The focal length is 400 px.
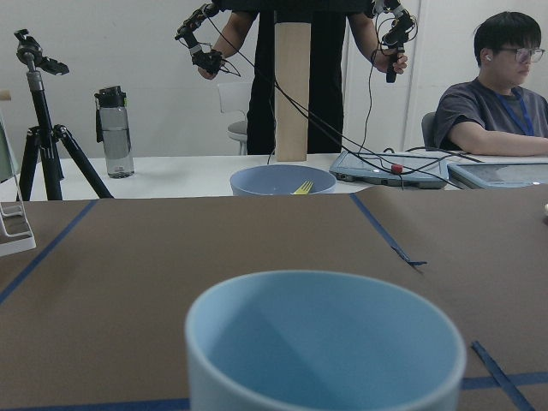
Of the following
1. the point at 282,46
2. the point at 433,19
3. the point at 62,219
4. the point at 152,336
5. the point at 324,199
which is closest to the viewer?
the point at 152,336

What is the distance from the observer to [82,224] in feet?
1.718

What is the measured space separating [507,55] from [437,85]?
46.94 inches

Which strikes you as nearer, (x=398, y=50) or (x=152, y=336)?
(x=152, y=336)

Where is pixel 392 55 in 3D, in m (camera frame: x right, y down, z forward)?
(0.373, -0.483, 1.260)

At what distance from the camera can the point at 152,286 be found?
1.277ft

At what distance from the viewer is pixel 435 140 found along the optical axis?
4.763 feet

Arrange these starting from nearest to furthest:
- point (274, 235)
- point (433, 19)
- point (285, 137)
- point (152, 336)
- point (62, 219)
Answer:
1. point (152, 336)
2. point (274, 235)
3. point (62, 219)
4. point (285, 137)
5. point (433, 19)

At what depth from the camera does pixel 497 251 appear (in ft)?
1.503

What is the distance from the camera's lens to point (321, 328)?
16.6 centimetres

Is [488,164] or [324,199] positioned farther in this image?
[488,164]

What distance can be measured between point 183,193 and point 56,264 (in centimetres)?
52.4

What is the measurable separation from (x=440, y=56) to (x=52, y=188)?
2.366 metres

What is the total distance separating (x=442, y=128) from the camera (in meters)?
1.419

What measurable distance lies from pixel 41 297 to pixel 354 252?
0.322 metres

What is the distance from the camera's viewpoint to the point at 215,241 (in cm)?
48.0

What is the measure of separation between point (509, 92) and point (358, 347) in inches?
61.64

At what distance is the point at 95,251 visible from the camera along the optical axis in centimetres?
45.5

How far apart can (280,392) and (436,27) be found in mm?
2624

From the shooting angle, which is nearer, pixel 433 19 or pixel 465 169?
pixel 465 169

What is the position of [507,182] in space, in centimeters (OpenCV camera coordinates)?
(54.5, -5.9, 93.0)

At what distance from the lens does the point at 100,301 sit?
0.364 m

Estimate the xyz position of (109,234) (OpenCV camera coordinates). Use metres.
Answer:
(-0.207, 0.033, 0.499)
